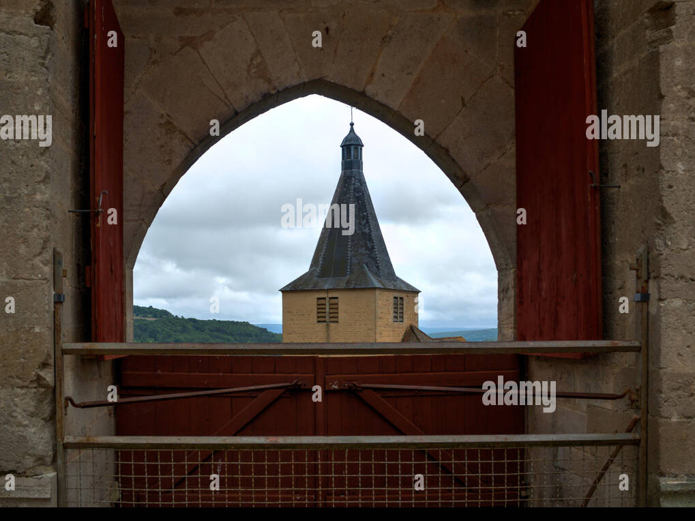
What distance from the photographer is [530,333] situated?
4.13 meters

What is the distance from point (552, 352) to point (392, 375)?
1.90 meters

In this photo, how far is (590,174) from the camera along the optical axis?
10.7 feet

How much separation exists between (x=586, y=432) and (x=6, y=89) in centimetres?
309

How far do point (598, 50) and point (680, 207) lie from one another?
1.02 meters

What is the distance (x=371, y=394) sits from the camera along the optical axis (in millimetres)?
4580

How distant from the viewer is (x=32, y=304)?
267 cm

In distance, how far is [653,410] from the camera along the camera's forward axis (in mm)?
2815

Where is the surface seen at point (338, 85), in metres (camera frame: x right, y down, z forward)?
(-0.06, -1.12, 4.50)

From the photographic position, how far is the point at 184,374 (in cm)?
454

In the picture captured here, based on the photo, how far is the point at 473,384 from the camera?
15.2ft

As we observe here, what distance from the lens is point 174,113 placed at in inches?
171

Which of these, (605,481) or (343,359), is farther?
(343,359)

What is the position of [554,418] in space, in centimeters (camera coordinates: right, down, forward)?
(119, 91, 415)

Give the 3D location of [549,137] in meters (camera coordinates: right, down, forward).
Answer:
(1.07, -0.66, 3.79)

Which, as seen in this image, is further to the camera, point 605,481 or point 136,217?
point 136,217

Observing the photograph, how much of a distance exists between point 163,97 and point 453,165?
74.1 inches

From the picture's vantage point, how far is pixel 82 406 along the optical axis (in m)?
3.04

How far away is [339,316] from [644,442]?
21.5 metres

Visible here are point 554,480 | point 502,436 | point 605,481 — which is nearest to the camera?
point 502,436

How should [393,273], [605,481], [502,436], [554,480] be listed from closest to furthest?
[502,436]
[605,481]
[554,480]
[393,273]

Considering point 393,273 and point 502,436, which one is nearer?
point 502,436

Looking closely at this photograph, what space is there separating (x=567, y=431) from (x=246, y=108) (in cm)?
268
